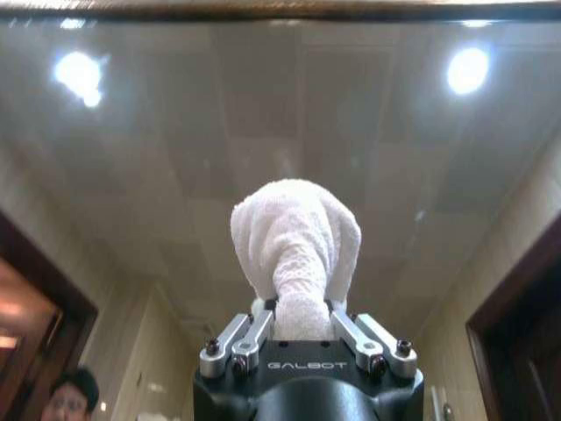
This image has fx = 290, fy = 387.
Operator: How far into the scene is the spot at x=67, y=89, counting from the camera? In cm, please.
Robot: roughly 107.1 cm
Operator: What's the camera's distance to the spot at x=533, y=175? In cm, please.
Robot: roughly 103.3 cm
Operator: Depth to the spot at x=164, y=222, please. In cm, please.
Robot: roughly 151.1 cm
Operator: I'd like to know which is nearer the camera: the spot at x=404, y=98 or the spot at x=343, y=157.
Robot: the spot at x=404, y=98
Operator: Could you estimate how far the spot at x=182, y=281 is from the camera? In cm, please.
Robot: roughly 189.8 cm
